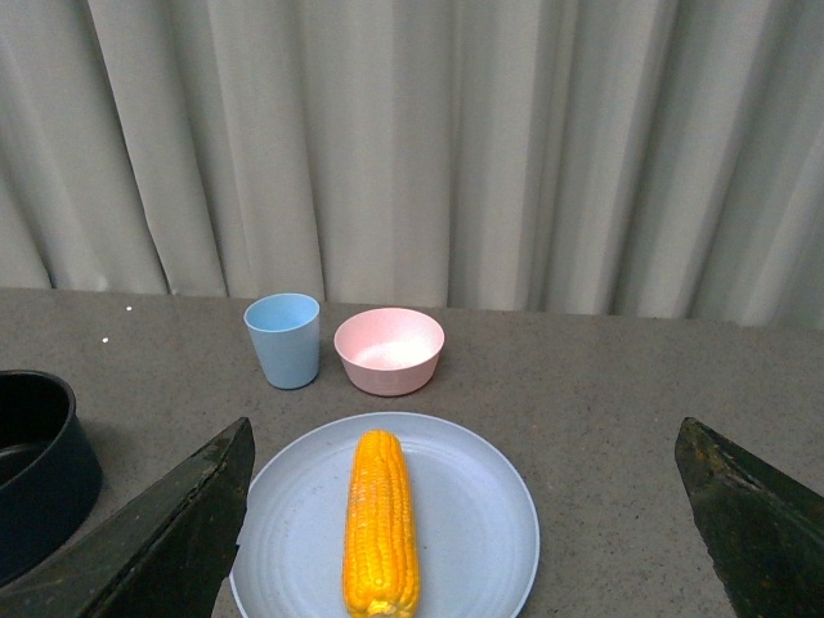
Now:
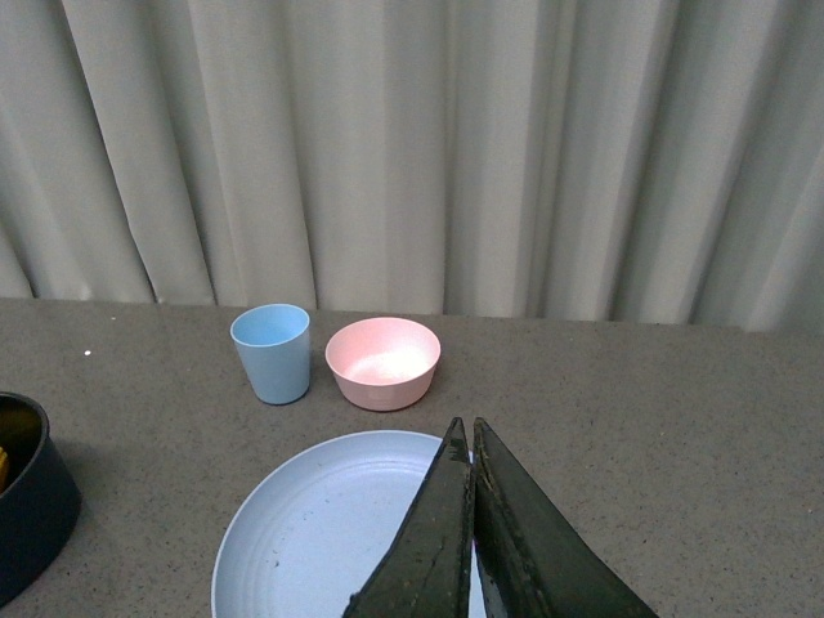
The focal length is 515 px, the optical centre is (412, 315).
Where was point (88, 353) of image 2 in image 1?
[105, 340]
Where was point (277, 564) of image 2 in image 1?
[288, 533]
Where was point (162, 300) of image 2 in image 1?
[176, 291]
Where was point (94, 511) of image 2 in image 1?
[115, 485]
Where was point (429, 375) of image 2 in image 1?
[433, 363]
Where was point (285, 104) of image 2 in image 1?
[297, 103]
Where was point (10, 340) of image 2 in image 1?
[31, 328]
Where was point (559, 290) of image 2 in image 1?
[559, 284]
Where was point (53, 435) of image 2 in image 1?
[77, 415]
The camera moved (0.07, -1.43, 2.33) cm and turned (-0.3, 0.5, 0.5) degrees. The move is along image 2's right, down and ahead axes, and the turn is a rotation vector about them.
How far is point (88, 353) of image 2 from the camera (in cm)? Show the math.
In image 1: (105, 340)
Lens distortion: small
With the camera's turn undone = (105, 340) rotated by (0.3, -0.5, -0.5) degrees = (99, 340)
Shift in y = 340 - 353 = -13 px
Pixels from centre = 340 - 315 = 25 px
Depth = (focal length * move down - pixels from centre * move ahead) / shift = (515 * (-1.43) - 25 * 2.33) / (-13) = (-736.45 - 58.25) / (-13) = -794.7 / (-13) = 61.1 cm
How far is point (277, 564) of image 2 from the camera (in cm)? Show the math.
In image 1: (288, 533)
Lens distortion: small
With the camera's turn undone = (288, 533) rotated by (0.3, -0.5, -0.5) degrees = (285, 531)
Shift in y = 531 - 564 = -33 px
Pixels from centre = 531 - 315 = 216 px
Depth = (focal length * move down - pixels from centre * move ahead) / shift = (515 * (-1.43) - 216 * 2.33) / (-33) = (-736.45 - 503.28) / (-33) = -1239.73 / (-33) = 37.6 cm
